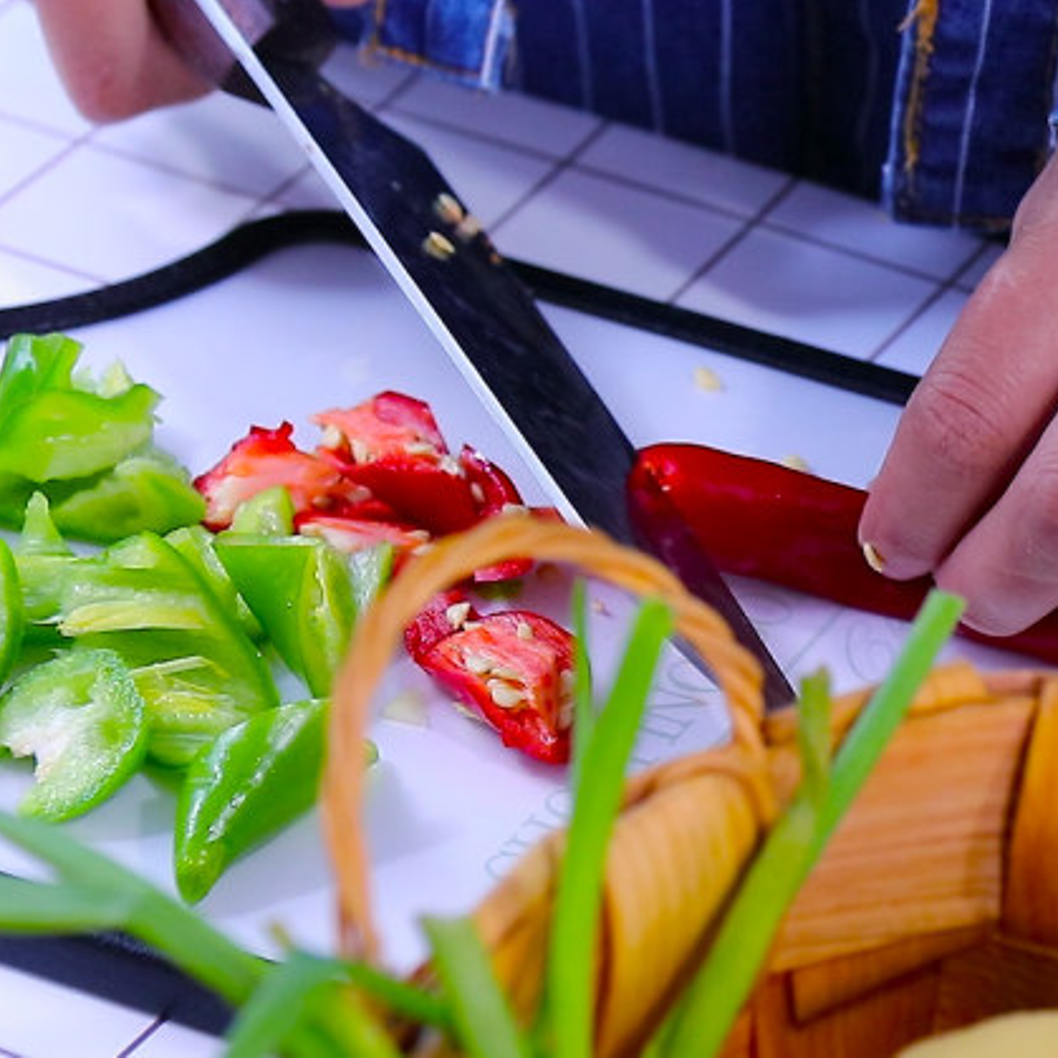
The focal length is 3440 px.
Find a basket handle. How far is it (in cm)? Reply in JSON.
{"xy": [433, 584], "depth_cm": 45.5}
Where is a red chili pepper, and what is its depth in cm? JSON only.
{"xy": [837, 569], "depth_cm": 71.0}
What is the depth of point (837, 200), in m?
0.884
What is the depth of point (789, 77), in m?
0.892
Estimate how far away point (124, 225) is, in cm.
84.5
